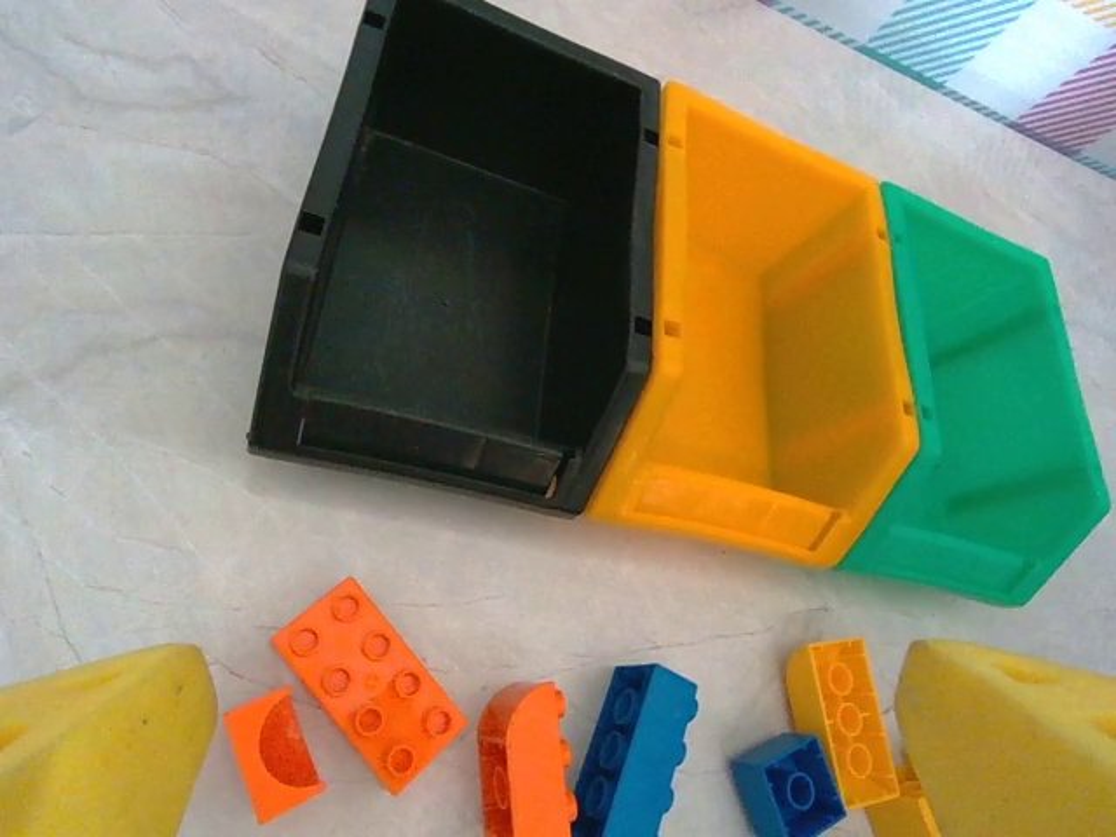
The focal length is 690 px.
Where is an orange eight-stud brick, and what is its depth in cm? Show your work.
Pixel: (370, 684)
Endpoints: (309, 606), (431, 759)
Span in pixels = sqrt((431 - 309)^2 + (759 - 606)^2) = 196 px
True span: about 6.3 cm
Distance = focal length * true span / span in pixels = 690 * 6.3 / 196 = 22.2 cm
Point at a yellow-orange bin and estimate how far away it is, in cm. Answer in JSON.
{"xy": [733, 508], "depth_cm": 27.0}
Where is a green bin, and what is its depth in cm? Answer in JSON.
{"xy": [951, 560], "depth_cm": 31.1}
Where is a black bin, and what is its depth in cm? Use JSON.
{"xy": [288, 351], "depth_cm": 20.5}
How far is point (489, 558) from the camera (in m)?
0.270
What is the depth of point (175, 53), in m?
0.291
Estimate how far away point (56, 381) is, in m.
0.231
